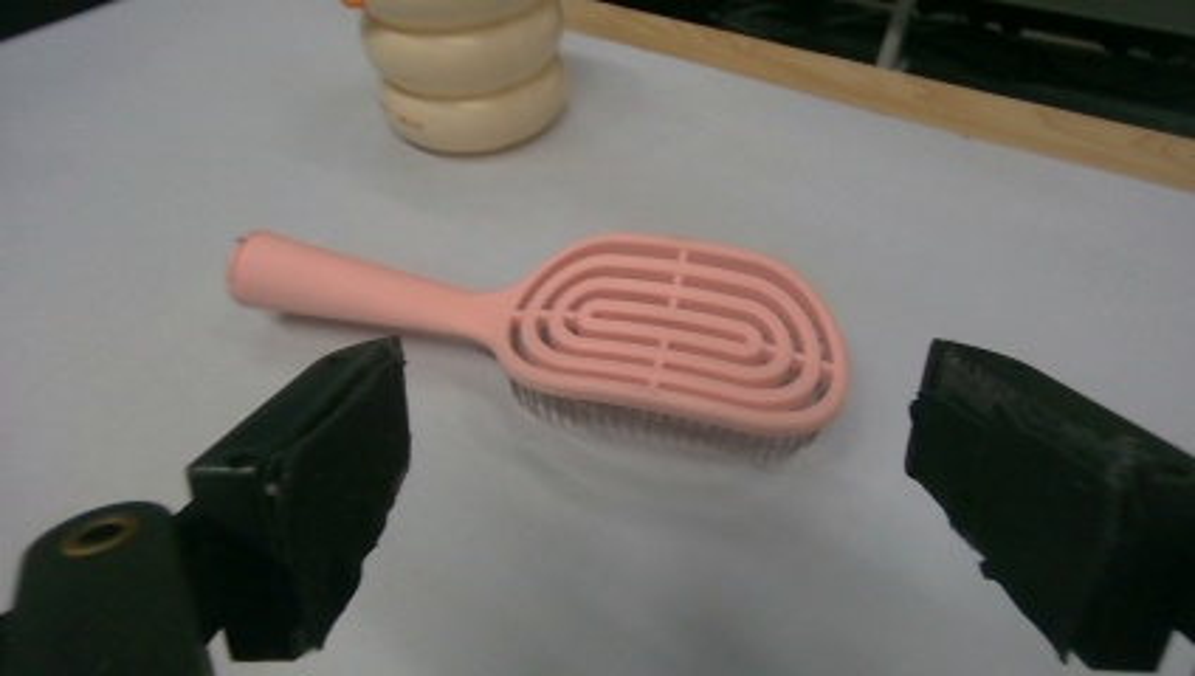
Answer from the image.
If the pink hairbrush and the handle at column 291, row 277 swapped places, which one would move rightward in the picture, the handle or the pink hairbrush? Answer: the handle
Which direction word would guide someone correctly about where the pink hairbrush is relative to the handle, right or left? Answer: right
